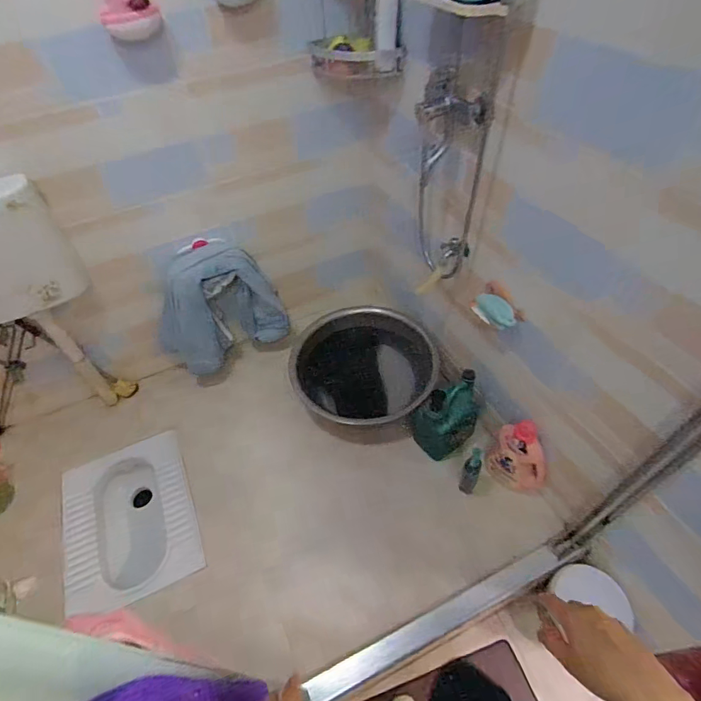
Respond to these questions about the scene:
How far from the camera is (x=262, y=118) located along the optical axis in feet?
4.647

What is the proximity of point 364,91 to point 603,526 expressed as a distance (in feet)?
4.784

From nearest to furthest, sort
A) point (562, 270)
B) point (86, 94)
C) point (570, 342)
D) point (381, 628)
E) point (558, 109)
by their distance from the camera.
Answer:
point (558, 109)
point (562, 270)
point (570, 342)
point (86, 94)
point (381, 628)

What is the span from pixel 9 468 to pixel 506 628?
1.776 meters

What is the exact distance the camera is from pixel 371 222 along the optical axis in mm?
1521

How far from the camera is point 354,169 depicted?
147.7cm

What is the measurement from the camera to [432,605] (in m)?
1.412

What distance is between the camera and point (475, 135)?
103.5 cm

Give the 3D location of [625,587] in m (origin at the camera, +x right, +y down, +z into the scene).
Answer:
(0.785, 0.677, 1.213)

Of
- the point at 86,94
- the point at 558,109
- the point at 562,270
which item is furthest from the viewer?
the point at 86,94

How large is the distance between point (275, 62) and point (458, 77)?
2.021 ft

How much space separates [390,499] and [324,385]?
0.508m

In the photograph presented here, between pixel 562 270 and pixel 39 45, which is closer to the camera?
pixel 562 270

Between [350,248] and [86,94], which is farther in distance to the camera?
[350,248]

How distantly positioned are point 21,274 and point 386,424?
1318 millimetres

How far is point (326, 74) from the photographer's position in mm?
1309

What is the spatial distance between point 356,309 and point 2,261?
1.157 m

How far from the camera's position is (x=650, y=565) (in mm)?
1112

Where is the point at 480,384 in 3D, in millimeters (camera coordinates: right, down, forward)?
(431, 113, 1408)

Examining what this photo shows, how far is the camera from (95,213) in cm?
138.3

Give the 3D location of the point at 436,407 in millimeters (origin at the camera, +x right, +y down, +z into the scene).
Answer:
(316, 209, 1558)

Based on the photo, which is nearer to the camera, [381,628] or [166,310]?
[381,628]

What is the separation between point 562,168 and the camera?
846mm
